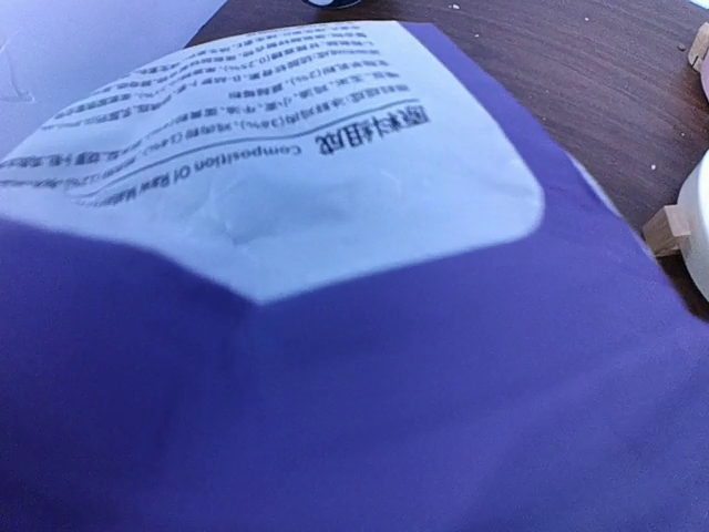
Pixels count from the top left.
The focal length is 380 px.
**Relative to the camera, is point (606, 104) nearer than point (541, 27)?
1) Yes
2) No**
1) Yes

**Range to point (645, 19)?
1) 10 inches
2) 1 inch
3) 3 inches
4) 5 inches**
1) 10 inches

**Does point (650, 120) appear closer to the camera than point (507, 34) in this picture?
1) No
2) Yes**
2) Yes

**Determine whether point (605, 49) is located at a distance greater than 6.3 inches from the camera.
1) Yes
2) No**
1) Yes

